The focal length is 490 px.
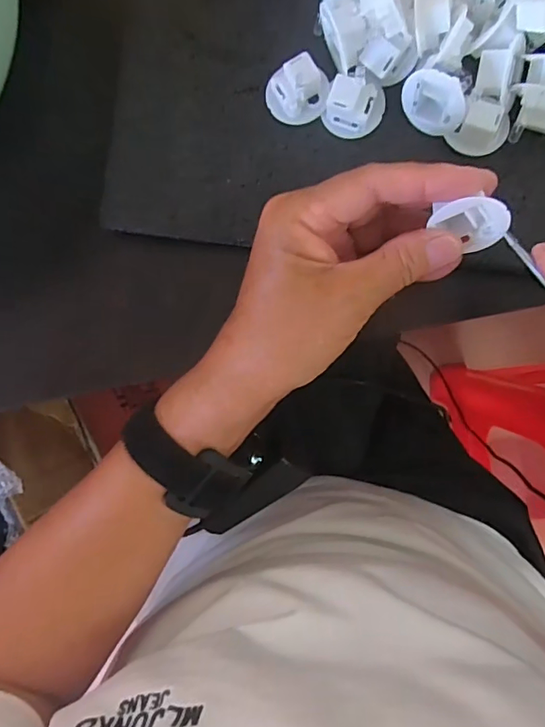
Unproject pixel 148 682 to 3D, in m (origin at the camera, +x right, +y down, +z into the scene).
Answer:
(-0.054, 0.138, 0.212)

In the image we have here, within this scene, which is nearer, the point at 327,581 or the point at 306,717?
the point at 306,717

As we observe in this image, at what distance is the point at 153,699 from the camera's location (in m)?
0.201

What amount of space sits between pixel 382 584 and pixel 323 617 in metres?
0.037

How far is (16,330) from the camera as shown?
0.288 m

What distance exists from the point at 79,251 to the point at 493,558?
346 millimetres

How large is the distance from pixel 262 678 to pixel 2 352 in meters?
0.224

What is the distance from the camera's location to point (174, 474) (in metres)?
0.228

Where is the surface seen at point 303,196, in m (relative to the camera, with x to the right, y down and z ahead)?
(0.013, -0.070, 0.207)

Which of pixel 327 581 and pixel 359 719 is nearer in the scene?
pixel 359 719

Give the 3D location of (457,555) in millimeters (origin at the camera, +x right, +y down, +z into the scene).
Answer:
(122, 126, 325)

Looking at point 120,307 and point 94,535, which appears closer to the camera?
point 94,535

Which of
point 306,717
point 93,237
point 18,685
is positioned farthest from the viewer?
point 93,237

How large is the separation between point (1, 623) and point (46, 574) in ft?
0.099

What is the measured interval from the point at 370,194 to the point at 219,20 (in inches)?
5.95

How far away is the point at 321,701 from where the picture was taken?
198mm

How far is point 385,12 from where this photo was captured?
221 mm

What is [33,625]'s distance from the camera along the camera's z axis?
0.232 metres

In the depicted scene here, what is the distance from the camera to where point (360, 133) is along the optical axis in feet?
0.847

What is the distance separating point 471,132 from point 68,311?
235 mm

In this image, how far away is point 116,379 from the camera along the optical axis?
0.278m

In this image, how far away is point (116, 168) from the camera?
266 mm

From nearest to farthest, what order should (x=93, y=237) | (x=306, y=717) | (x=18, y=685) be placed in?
1. (x=306, y=717)
2. (x=18, y=685)
3. (x=93, y=237)
